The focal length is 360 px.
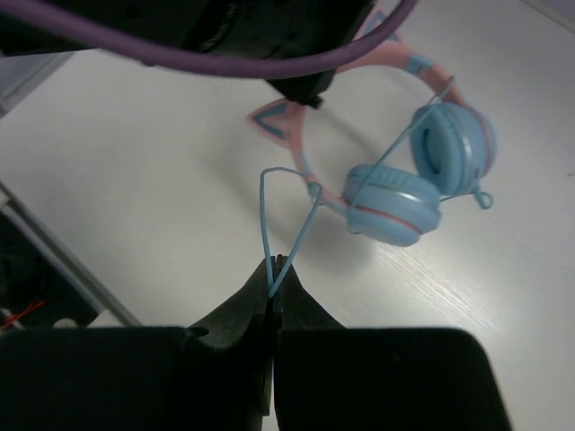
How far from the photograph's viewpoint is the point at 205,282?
43.8 centimetres

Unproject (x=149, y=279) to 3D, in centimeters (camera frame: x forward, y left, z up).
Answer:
(44.0, 17.3, -7.6)

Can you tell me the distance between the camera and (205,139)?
482 mm

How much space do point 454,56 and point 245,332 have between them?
0.56m

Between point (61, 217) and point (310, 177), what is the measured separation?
341mm

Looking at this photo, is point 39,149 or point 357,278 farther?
point 39,149

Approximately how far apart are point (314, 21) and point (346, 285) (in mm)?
303

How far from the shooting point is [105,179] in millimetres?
472

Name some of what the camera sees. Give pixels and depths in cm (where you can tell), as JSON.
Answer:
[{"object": "thin blue cable", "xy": [263, 218]}, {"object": "headphones", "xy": [422, 171]}, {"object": "tabletop", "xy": [136, 162], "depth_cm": 47.6}]

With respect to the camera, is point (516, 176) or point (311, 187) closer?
point (311, 187)

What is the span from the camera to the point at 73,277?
443mm

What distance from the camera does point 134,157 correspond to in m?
0.48

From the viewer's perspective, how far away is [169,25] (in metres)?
0.14

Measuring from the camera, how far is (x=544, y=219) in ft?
1.47

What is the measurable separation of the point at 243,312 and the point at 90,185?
0.47 m

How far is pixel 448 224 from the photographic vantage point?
1.470 ft

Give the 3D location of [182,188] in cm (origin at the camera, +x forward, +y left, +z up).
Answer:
(46.6, 14.0, 3.9)

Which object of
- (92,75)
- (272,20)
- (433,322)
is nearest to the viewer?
(272,20)
